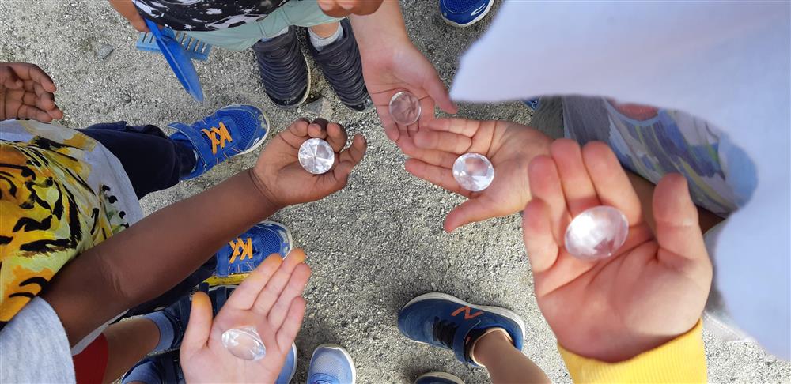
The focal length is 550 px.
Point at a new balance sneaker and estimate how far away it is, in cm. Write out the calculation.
Location: (455, 322)
Opposite edges: (398, 318), (523, 330)
Size in pixels = √((523 - 398)² + (330 - 318)²) = 126 px
Physical size ≈ 19.5 cm
Depth = focal length × physical size / size in pixels = 550 × 19.5 / 126 = 85.1 cm
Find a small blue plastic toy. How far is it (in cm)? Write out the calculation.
Location: (177, 54)
Opposite edges: (145, 20), (202, 100)
Size in pixels = √((202 - 145)² + (100 - 20)²) = 98 px
Physical size ≈ 12.4 cm
Depth = focal length × physical size / size in pixels = 550 × 12.4 / 98 = 69.6 cm
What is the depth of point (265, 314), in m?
0.56
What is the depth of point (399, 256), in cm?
90.4
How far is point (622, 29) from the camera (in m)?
0.47
